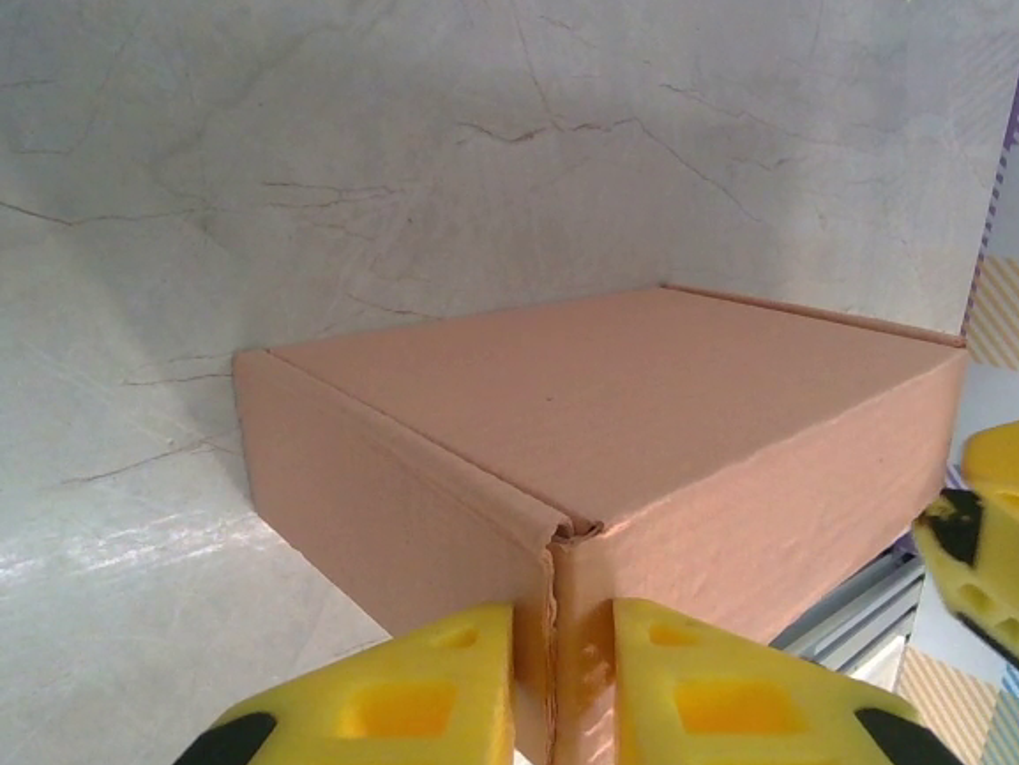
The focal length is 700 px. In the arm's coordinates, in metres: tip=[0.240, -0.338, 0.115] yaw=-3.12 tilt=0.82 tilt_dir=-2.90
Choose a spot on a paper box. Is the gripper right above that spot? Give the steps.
Paper box: pixel (618, 463)
Spot straight below the gripper: (432, 561)
Offset right in the picture ≈ 0.018 m
Offset up in the picture ≈ 0.019 m
Picture right, in the arm's axes = (cos(yaw), sin(yaw)) = (cos(-3.12), sin(-3.12)) = (-1.000, -0.022)
Picture up, in the arm's axes = (-sin(yaw), cos(yaw)) = (0.022, -1.000)
Move = offset right × picture right + offset up × picture up = 0.018 × (-1.000, -0.022) + 0.019 × (0.022, -1.000) = (-0.018, -0.019) m
Goal = tip + move = (0.240, -0.338) + (-0.018, -0.019) = (0.222, -0.357) m
Length of the move = √((-0.018)² + (-0.019)²) = 0.026 m
Lined up (within 0.02 m)? 0.026 ≥ 0.02, so no
